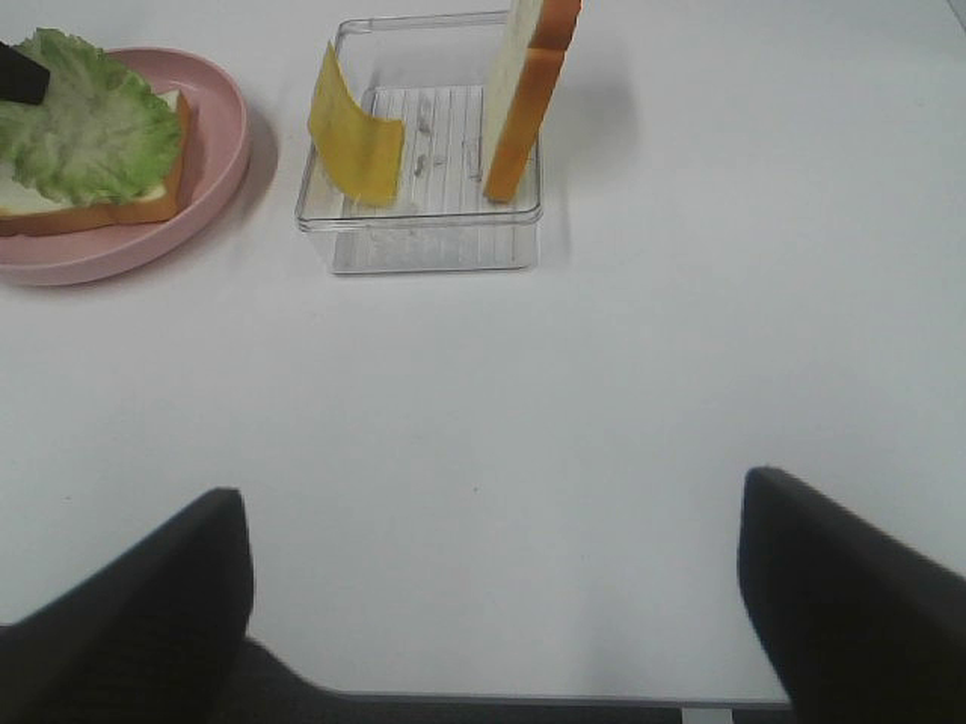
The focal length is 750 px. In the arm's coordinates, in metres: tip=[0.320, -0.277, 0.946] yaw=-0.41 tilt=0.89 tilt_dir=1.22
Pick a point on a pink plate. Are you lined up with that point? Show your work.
Pink plate: at (76, 257)
Going straight down, the gripper lands at: (512, 679)
Error right in the image ≈ -0.258 m
Error up in the image ≈ 0.241 m
Image right, in the arm's axes = (cos(yaw), sin(yaw)) = (cos(-0.41), sin(-0.41)) = (0.917, -0.399)
Image up, in the arm's axes = (-sin(yaw), cos(yaw)) = (0.399, 0.917)
Move = error right · image right + error up · image up = -0.258 · (0.917, -0.399) + 0.241 · (0.399, 0.917) = (-0.140, 0.324) m
Target = tip + move = (0.320, -0.277) + (-0.140, 0.324) = (0.180, 0.047) m
Length of the move = √((-0.140)² + 0.324²) = 0.353 m
Lined up (within 0.02 m)? 0.353 ≥ 0.02, so no
